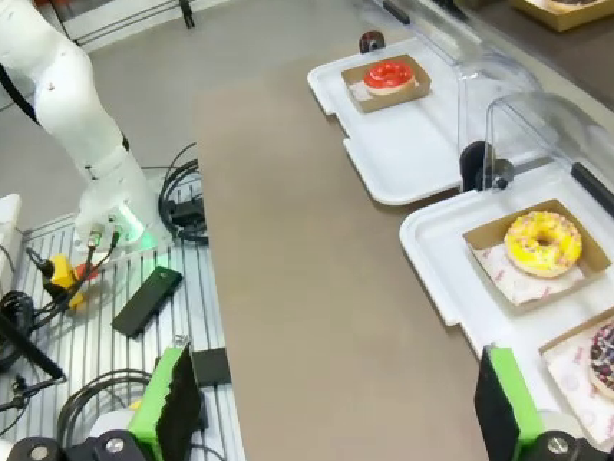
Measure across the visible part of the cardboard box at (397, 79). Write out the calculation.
Actual size ~ 14.7 cm
Edges: (349, 94), (423, 72)
Size in pixels = sqrt((423 - 349)**2 + (94 - 72)**2) = 77 px
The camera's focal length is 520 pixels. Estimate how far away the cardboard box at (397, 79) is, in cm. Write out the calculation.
Depth = focal length * actual size / size in pixels = 520 * 14.7 / 77 = 99.3 cm
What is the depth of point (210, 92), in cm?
112.8
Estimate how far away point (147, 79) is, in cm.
336.5
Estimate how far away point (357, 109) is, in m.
0.925
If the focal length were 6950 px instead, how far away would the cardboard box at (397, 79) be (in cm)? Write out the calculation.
Depth = focal length * actual size / size in pixels = 6950 * 14.7 / 77 = 1326.8 cm
